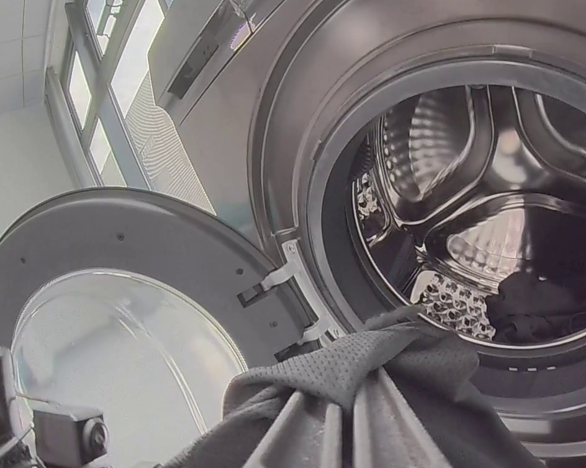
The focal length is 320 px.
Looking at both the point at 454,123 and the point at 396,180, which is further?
the point at 396,180

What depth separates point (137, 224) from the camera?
0.32 meters

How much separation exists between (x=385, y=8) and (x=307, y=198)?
17.4 cm

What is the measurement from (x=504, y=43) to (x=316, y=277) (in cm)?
28.1

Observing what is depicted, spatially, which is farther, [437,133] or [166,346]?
[437,133]

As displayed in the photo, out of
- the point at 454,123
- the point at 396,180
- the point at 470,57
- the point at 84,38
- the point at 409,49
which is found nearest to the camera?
the point at 470,57

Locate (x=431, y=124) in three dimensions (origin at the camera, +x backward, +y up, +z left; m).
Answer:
(-0.467, 0.173, -0.221)

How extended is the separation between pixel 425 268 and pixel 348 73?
0.45 meters

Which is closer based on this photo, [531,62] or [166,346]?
[531,62]

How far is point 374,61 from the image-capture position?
0.645 feet

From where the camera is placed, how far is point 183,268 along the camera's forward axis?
1.088 ft

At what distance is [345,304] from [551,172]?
0.34 meters

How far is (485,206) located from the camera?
0.46m

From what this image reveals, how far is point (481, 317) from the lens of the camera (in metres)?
0.37

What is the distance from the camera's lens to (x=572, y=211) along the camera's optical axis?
1.186 feet

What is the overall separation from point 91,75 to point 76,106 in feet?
3.25

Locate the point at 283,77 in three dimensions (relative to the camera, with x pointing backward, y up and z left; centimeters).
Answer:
(-25.2, 13.1, 1.0)

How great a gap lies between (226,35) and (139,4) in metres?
1.95

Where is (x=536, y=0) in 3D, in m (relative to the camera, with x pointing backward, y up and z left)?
(-0.112, 0.121, -0.127)

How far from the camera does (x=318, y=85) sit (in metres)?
0.24

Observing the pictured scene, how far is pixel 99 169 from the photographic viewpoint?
3155 mm

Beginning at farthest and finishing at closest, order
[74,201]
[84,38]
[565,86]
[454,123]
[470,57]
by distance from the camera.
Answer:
[84,38] > [454,123] > [74,201] > [470,57] > [565,86]

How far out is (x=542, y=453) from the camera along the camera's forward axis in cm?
24.3
